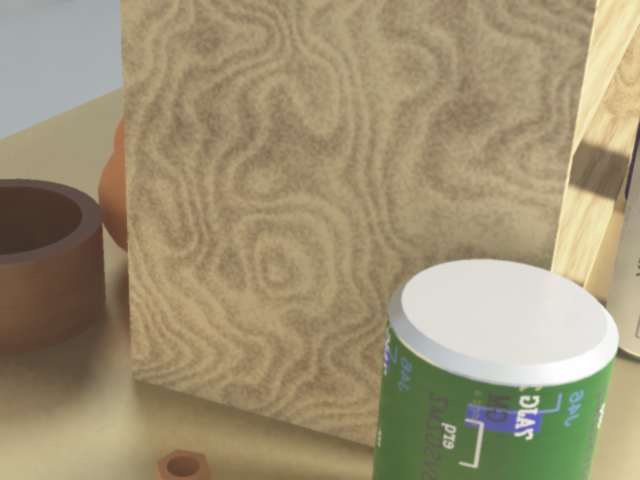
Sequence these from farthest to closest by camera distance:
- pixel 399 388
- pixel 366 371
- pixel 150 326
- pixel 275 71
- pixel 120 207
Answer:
pixel 120 207, pixel 150 326, pixel 366 371, pixel 275 71, pixel 399 388

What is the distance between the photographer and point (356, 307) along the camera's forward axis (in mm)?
430

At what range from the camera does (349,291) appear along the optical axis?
0.428 metres

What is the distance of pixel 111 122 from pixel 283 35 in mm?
404

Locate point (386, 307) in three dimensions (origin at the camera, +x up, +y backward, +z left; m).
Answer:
(-0.027, -0.424, -0.026)

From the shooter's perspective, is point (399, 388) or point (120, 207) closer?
point (399, 388)

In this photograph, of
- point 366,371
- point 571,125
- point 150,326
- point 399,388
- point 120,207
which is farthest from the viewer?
point 120,207

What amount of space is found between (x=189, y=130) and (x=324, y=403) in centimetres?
12.9

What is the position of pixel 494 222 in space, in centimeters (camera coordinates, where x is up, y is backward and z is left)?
(0.6, -39.2, -6.4)

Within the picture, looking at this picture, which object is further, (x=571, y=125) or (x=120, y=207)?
(x=120, y=207)

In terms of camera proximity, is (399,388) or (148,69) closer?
(399,388)

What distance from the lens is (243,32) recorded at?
39.8 centimetres

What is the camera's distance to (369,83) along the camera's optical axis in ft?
1.272

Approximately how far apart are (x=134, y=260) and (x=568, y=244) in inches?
10.84

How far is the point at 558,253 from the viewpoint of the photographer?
612mm

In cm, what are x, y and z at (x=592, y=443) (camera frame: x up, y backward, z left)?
(-6.5, -34.5, -8.7)

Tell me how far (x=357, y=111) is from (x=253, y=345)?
0.391 ft

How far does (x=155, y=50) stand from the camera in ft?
1.363

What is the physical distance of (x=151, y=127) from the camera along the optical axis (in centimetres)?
43.1

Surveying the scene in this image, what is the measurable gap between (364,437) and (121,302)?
0.531 feet

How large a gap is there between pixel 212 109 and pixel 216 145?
0.015 m

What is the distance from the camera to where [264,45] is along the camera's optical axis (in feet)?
1.303

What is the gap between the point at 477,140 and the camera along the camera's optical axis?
1.251 feet
